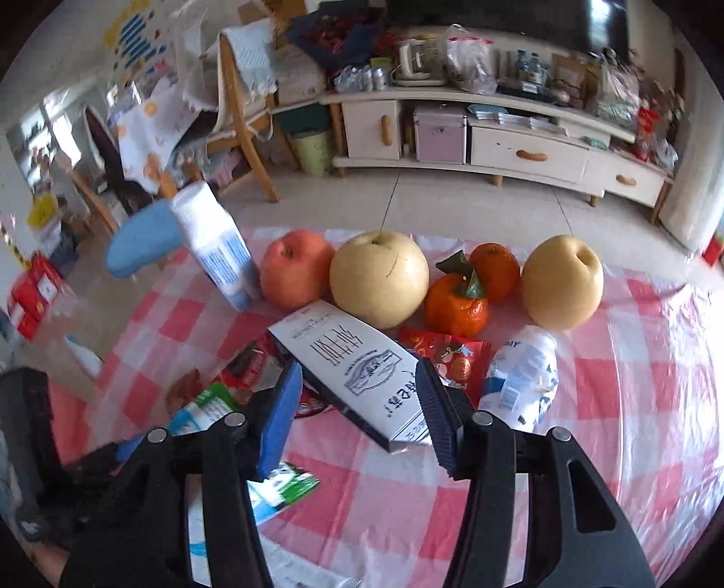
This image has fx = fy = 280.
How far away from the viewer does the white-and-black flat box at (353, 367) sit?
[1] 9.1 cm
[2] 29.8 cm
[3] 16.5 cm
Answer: [3]
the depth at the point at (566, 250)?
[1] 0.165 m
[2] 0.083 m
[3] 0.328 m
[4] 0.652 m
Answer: [1]
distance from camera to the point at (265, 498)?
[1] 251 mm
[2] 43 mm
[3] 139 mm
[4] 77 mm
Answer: [3]
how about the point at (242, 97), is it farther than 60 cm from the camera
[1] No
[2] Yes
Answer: [2]
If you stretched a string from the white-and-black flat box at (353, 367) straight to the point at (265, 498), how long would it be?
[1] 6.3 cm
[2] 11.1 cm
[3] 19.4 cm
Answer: [2]
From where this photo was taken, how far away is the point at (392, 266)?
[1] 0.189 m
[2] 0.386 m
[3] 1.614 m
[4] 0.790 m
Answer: [1]
